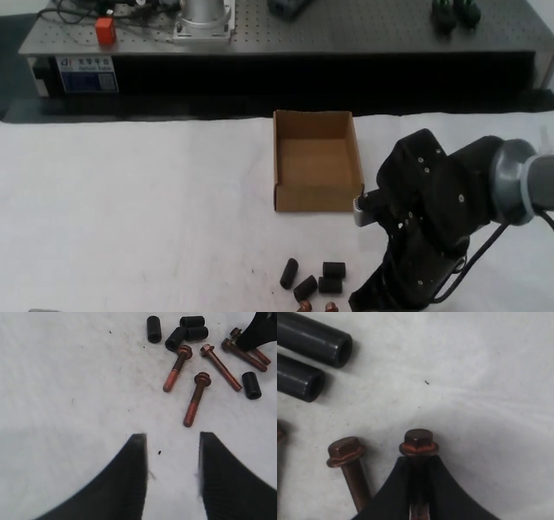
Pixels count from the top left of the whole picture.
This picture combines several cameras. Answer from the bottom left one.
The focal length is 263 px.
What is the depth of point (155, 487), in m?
0.208
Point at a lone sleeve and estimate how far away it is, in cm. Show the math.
Location: (251, 385)
Endpoints: (247, 372), (255, 399)
Size in the image = √((255 − 247)² + (399 − 372)²) = 28 px
Real size ≈ 3.4 cm
Depth = focal length × real size / size in the image = 263 × 3.4 / 28 = 31.9 cm
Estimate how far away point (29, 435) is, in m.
0.196
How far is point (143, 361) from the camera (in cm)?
28.2
